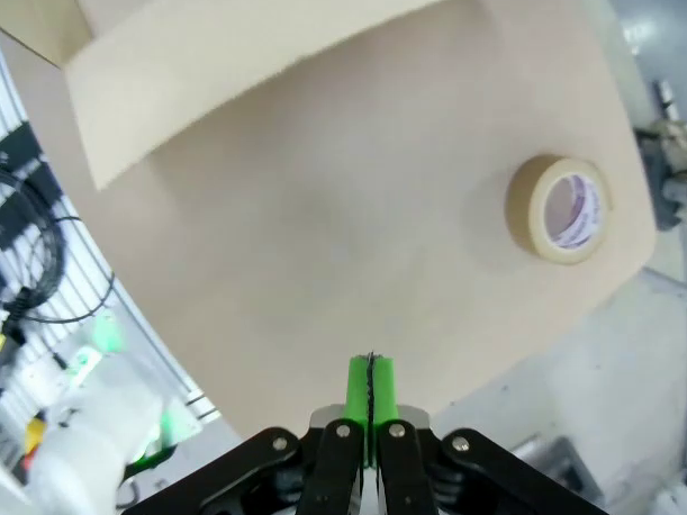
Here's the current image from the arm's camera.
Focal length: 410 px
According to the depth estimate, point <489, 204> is 15.9 in from the camera.
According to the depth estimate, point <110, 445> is 15.4 in from the camera.
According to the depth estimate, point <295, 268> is 15.6 in from the camera.
